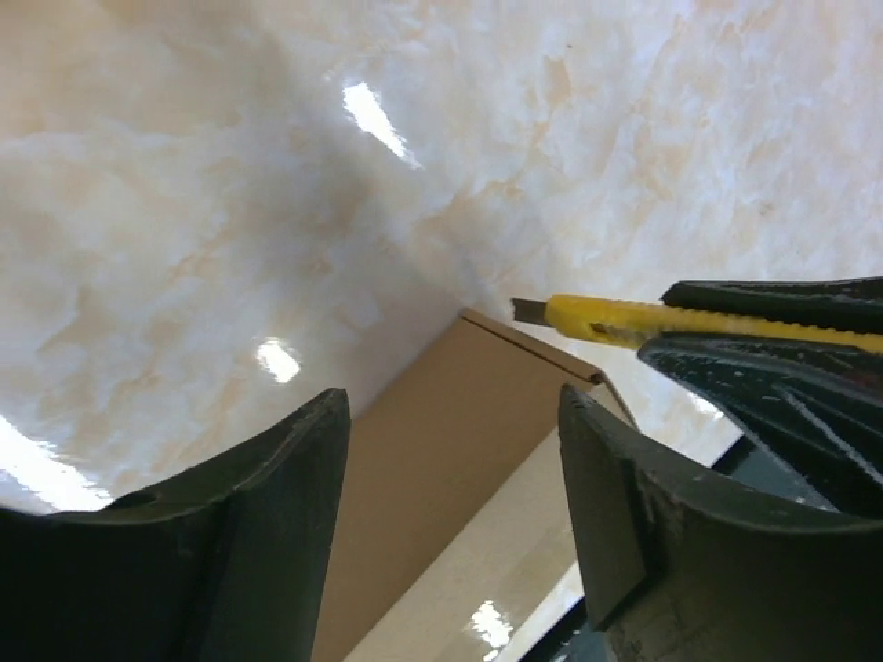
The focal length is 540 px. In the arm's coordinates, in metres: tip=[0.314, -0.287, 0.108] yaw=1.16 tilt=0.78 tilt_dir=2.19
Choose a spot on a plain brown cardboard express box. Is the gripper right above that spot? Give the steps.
Plain brown cardboard express box: pixel (443, 437)
Spot straight below the gripper: (356, 333)
Offset right in the picture ≈ 0.015 m
Offset up in the picture ≈ -0.029 m
Picture right, in the arm's axes = (cos(yaw), sin(yaw)) = (cos(1.16), sin(1.16)) = (0.399, 0.917)
Picture up, in the arm's axes = (-sin(yaw), cos(yaw)) = (-0.917, 0.399)
Move = offset right × picture right + offset up × picture up = 0.015 × (0.399, 0.917) + (-0.029) × (-0.917, 0.399) = (0.033, 0.002) m
Goal = tip + move = (0.314, -0.287) + (0.033, 0.002) = (0.347, -0.285) m
Distance to move = √(0.033² + 0.002²) = 0.033 m
Lined up (within 0.02 m)? 0.033 ≥ 0.02, so no
